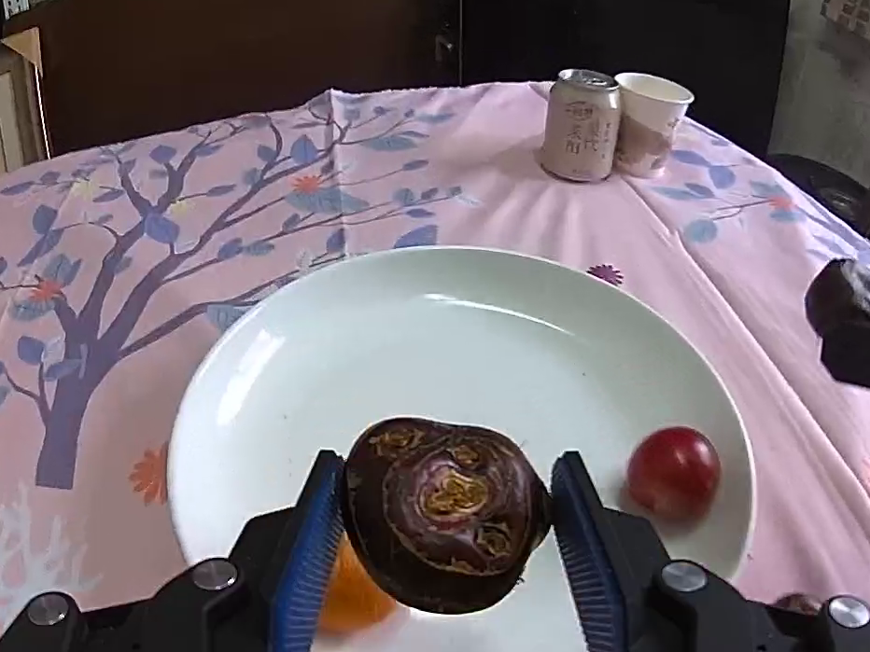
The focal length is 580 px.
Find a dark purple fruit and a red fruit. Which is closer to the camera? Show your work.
Dark purple fruit: pixel (447, 529), depth ≈ 10.3 cm
Red fruit: pixel (673, 484), depth ≈ 21.8 cm
Depths: 10.3 < 21.8
Closer to the camera: dark purple fruit
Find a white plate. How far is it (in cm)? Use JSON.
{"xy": [307, 356], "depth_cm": 29.2}
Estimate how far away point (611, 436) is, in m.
0.27
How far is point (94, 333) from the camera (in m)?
0.32
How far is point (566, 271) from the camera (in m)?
0.33
